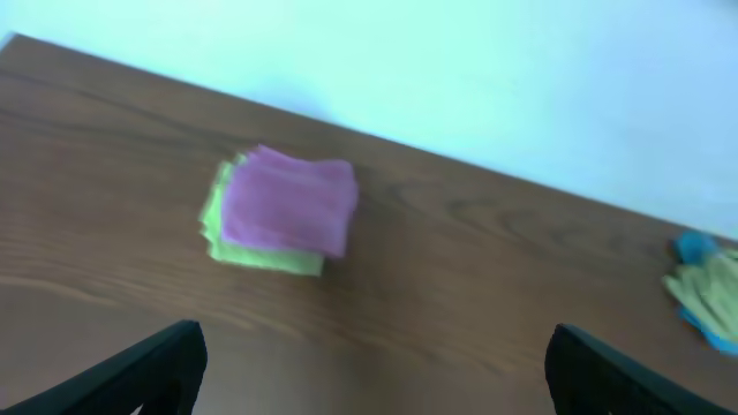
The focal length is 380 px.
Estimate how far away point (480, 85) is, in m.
0.59
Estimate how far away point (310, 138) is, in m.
0.62
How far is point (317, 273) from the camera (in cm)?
49.3
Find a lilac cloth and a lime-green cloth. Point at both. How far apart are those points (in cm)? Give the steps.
Lilac cloth: pixel (291, 200), depth ≈ 45.2 cm
Lime-green cloth: pixel (301, 263), depth ≈ 47.7 cm
Offset in the image plane ≈ 8.1 cm
Depth offset = 47.7 − 45.2 = 2.5 cm
Total distance = √(offset in the image plane² + depth offset²) = √(8.1² + 2.5²) = 8.5 cm
